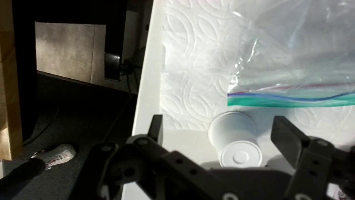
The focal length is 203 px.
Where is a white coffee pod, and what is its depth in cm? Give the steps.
Location: (235, 138)
Edges: (212, 146), (256, 136)
Span in pixels = √((256 − 212)² + (146 − 136)²) = 45 px
Actual span ≈ 4.4 cm
Depth = focal length × actual span / span in pixels = 203 × 4.4 / 45 = 19.8 cm
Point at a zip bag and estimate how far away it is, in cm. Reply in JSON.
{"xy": [299, 66], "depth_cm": 19.9}
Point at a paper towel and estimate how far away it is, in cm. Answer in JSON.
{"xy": [191, 83], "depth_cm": 21.2}
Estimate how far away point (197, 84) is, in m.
0.212
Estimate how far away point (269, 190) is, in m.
0.083
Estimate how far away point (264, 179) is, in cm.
8.9
